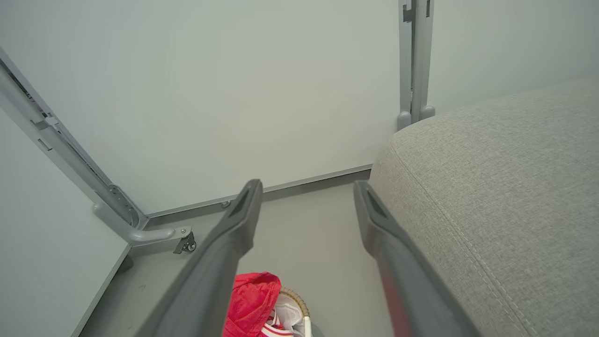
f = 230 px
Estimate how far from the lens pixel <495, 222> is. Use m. 0.219 meters
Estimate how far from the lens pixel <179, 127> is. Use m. 0.665 meters
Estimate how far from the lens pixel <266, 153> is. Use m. 0.730 meters
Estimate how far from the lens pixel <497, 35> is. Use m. 0.558 meters
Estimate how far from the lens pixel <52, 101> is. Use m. 0.596 meters
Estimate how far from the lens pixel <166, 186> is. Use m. 0.783 meters
